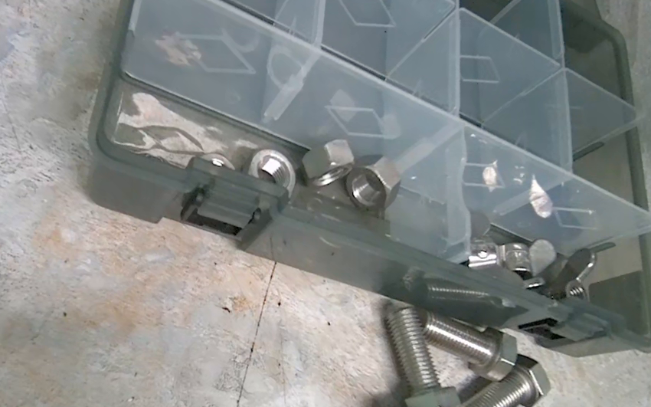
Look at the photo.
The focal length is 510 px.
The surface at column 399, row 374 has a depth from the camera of 25.4 cm.
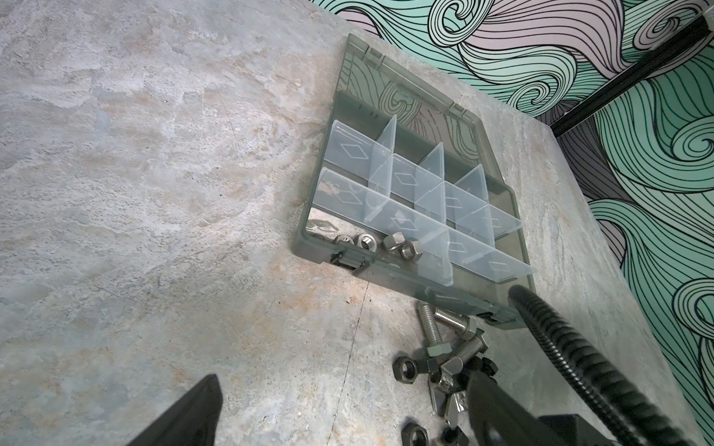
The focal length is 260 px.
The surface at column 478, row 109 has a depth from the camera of 60.5 cm.
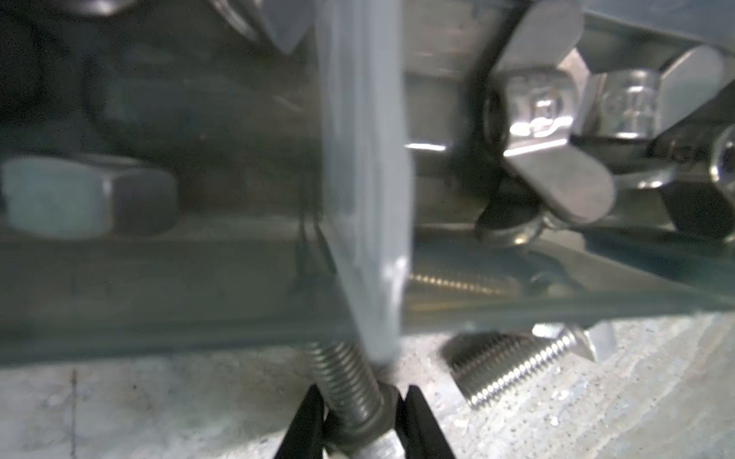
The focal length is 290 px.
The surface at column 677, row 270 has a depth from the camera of 6.4 cm.
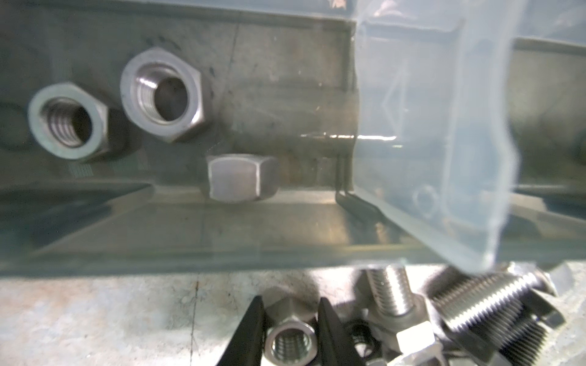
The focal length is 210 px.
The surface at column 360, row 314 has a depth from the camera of 10.2 cm.
